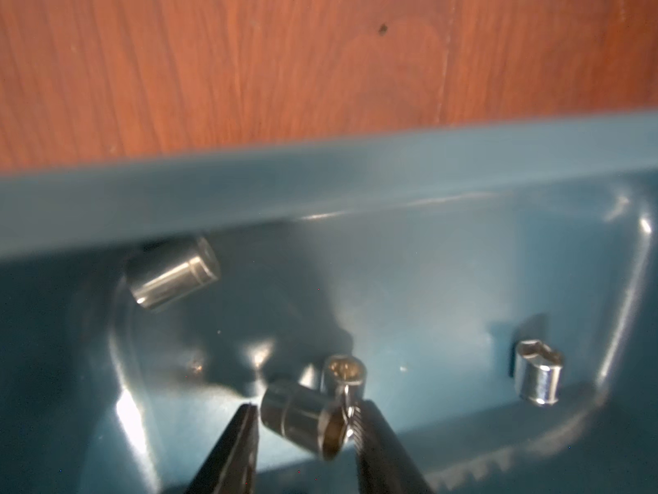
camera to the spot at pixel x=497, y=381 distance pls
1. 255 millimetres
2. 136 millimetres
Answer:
2.
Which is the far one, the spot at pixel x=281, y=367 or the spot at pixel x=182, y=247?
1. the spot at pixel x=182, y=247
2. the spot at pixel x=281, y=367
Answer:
2.
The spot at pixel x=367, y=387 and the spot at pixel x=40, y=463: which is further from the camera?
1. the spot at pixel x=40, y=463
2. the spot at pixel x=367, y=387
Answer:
2.
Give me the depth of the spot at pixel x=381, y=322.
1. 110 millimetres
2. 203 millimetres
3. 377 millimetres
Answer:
1.
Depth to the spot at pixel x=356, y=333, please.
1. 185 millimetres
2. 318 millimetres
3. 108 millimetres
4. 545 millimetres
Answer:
3.
